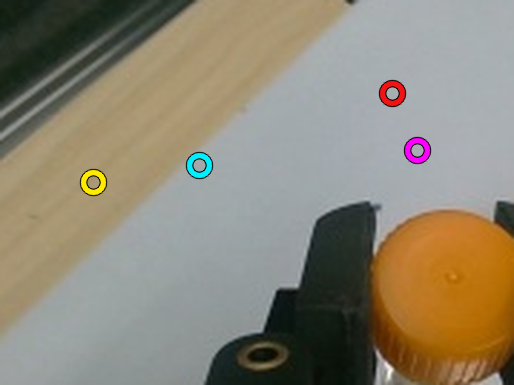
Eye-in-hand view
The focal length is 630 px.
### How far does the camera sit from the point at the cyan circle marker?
It's 13.7 inches away.

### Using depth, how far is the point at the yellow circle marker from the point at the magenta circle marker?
Just about 7.2 inches.

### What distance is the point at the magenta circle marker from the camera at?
The point at the magenta circle marker sits about 13.3 inches away.

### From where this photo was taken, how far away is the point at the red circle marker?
It's 14.2 inches away.

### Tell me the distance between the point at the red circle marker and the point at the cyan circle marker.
About 4.6 inches, straight-line.

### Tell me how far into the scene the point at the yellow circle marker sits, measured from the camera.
Roughly 14.8 inches.

